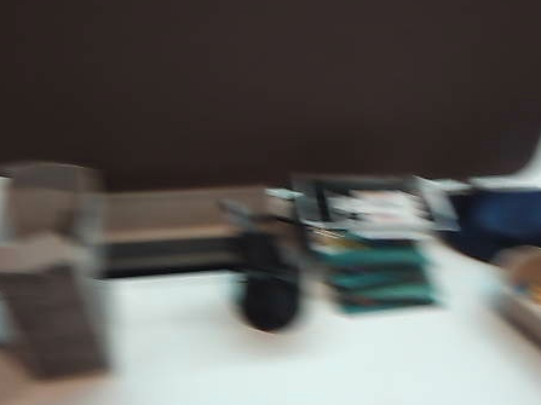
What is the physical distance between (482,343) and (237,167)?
37.1 cm

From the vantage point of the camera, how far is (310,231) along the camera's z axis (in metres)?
0.663

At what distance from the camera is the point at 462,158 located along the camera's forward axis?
80.7 centimetres

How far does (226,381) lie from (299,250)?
0.215 meters

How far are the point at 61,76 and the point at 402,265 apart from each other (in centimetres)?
44.9

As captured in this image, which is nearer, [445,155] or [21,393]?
[21,393]

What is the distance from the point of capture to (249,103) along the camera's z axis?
26.78 inches

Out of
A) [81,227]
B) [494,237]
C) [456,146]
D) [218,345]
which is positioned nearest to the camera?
[81,227]

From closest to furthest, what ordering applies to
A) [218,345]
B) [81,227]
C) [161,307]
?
[81,227], [218,345], [161,307]

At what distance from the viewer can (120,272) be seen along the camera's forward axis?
0.675m

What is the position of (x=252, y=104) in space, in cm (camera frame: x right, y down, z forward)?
(-2.2, -12.0, 68.2)

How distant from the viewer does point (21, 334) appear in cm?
49.9

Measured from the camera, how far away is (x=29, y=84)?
618 mm

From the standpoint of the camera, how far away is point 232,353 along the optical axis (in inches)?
23.05

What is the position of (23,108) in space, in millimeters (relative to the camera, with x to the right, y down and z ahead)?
(-279, -106, 634)

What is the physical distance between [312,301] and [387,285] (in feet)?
0.305

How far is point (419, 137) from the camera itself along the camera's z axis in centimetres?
76.6

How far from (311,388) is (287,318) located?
89 millimetres

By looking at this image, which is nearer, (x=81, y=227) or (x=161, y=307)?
(x=81, y=227)

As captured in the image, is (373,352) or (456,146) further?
(456,146)

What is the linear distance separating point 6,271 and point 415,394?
0.403 meters

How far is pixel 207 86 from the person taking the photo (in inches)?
25.89

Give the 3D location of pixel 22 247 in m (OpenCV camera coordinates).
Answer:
(-0.195, 0.036, 0.436)
